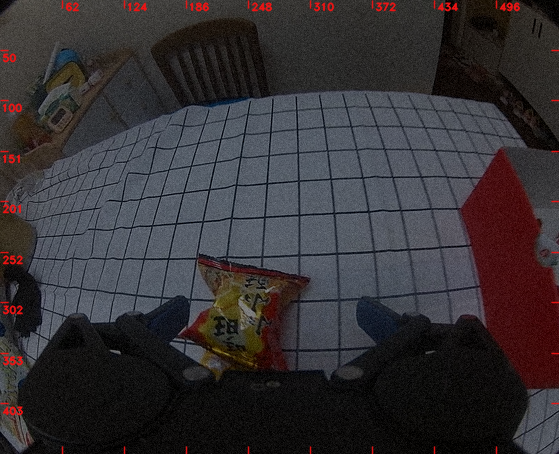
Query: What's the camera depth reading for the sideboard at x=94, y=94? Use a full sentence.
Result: The sideboard at x=94, y=94 lies at roughly 59.0 cm from the camera.
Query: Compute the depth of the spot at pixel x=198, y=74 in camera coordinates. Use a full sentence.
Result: The camera is separated from the spot at pixel x=198, y=74 by 88.0 cm.
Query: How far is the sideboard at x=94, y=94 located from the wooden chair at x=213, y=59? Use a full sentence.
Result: From the sideboard at x=94, y=94 to the wooden chair at x=213, y=59 it is 47.9 cm.
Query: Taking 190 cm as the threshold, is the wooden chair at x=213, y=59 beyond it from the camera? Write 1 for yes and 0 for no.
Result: 0
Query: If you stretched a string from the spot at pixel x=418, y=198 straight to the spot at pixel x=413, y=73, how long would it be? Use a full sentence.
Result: A string stretched from the spot at pixel x=418, y=198 to the spot at pixel x=413, y=73 would measure 102.3 cm.
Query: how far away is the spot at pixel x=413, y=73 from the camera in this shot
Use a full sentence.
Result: The distance from the camera to the spot at pixel x=413, y=73 is 86.5 cm.
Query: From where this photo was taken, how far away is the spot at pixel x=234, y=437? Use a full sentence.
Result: Seen from the camera, the spot at pixel x=234, y=437 lies at a depth of 3.8 cm.
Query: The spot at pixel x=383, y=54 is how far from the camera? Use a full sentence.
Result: Relative to the camera, the spot at pixel x=383, y=54 sits at a depth of 80.8 cm.
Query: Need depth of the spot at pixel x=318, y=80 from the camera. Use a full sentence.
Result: The distance from the camera to the spot at pixel x=318, y=80 is 95.3 cm.
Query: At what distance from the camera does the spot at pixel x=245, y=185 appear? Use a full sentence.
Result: Looking through the camera, the spot at pixel x=245, y=185 is about 31.3 cm away.
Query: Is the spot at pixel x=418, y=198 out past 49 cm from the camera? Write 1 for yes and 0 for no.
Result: 0
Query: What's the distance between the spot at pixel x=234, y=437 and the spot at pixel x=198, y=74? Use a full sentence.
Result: The segment joining the spot at pixel x=234, y=437 and the spot at pixel x=198, y=74 has a length of 113.8 cm.
